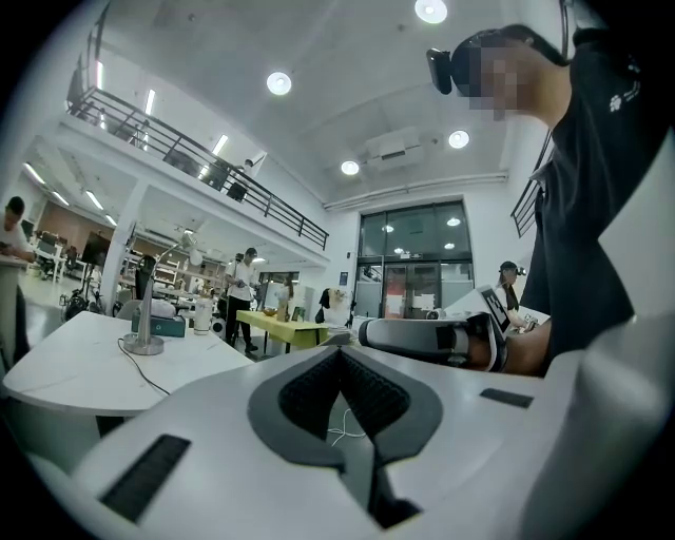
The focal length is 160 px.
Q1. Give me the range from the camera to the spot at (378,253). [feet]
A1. 16.3 feet from the camera.

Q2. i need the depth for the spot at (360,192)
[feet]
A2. 17.0 feet or so.

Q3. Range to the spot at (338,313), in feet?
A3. It's about 15.2 feet away.

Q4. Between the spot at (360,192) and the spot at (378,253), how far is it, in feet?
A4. About 7.4 feet apart.

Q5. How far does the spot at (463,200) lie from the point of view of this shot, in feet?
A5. About 12.1 feet from the camera.

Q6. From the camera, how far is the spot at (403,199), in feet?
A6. Somewhere near 14.9 feet.

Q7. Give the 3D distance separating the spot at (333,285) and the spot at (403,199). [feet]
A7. I get 11.5 feet.

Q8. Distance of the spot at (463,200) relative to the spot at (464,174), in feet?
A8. I'd say 3.0 feet.

